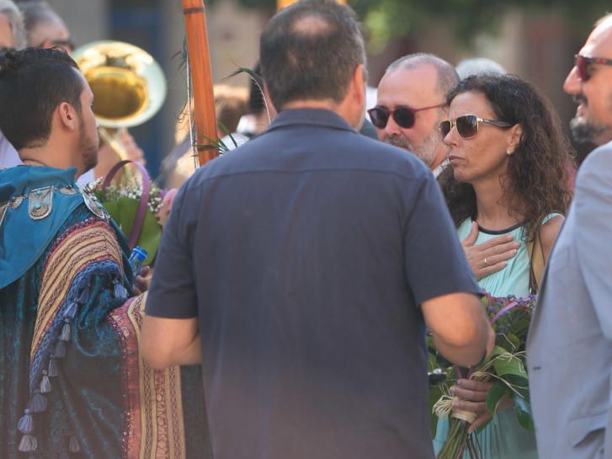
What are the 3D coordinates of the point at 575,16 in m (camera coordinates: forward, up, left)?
(26.20, 2.34, -2.96)

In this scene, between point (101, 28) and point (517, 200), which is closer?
point (517, 200)

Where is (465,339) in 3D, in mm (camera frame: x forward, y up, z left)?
(5602, -259, -376)

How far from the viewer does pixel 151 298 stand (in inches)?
234

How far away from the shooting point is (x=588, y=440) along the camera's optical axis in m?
5.67

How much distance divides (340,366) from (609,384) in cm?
63

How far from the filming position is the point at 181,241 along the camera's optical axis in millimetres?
5832

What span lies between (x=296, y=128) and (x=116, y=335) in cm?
136

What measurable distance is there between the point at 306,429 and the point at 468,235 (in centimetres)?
237

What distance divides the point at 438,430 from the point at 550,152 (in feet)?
3.20

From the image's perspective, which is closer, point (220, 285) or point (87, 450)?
point (220, 285)

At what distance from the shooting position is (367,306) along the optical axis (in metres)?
5.57

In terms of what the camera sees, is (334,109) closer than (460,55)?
Yes

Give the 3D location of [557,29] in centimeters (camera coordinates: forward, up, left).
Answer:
(3920, 328, -414)

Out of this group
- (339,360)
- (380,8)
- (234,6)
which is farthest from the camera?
(234,6)

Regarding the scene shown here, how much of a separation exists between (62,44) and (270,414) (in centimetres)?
696

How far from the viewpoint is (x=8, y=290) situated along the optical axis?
714 centimetres

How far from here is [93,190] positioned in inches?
334

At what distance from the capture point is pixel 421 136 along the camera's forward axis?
9.47 meters

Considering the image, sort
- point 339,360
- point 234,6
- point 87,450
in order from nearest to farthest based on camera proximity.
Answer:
1. point 339,360
2. point 87,450
3. point 234,6

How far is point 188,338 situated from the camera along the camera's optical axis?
19.7 feet

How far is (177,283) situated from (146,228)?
2640mm

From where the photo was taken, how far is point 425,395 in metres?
5.79
